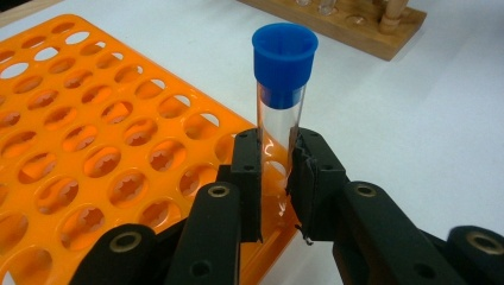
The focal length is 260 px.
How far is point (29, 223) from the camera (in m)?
0.106
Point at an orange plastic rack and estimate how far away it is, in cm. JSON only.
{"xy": [115, 137], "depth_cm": 13.0}
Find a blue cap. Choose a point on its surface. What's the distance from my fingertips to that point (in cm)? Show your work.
Where the fingertips would meet: pixel (273, 160), depth ~ 11.4 cm
Blue cap: pixel (284, 42), depth ~ 6.3 cm
Forward = object depth - fingertip depth = 6.3 - 11.4 = -5.1 cm
Right of the fingertips ~ -0.2 cm
Down from the fingertips ~ -3.2 cm
Distance = sqrt(forward**2 + right**2 + down**2) = sqrt((-5.1)**2 + (-0.2)**2 + (-3.2)**2) = 6.0 cm
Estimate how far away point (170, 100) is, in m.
0.147
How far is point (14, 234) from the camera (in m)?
0.107
